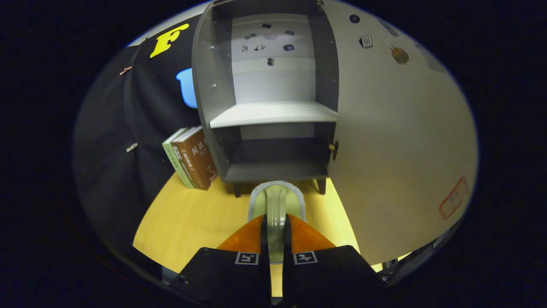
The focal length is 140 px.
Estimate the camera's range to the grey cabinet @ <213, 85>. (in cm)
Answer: Around 33.0 centimeters
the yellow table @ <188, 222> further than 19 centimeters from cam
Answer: Yep
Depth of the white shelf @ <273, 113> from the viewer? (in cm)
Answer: Around 36.2 centimeters
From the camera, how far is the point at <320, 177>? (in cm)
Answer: Around 43.0 centimeters
